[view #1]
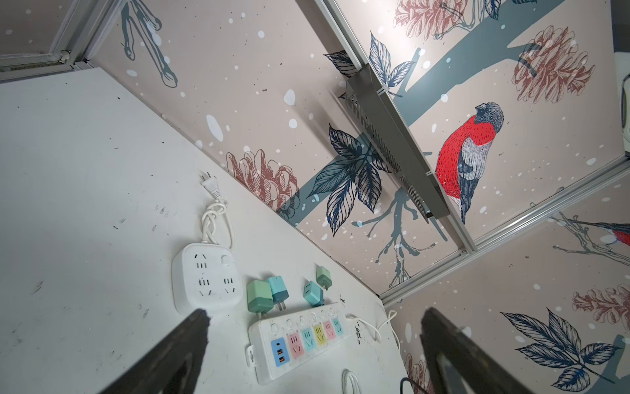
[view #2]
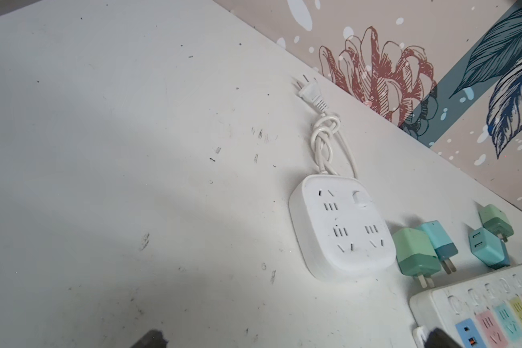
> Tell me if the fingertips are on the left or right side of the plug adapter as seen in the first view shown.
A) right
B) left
A
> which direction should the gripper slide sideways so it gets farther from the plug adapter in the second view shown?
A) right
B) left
B
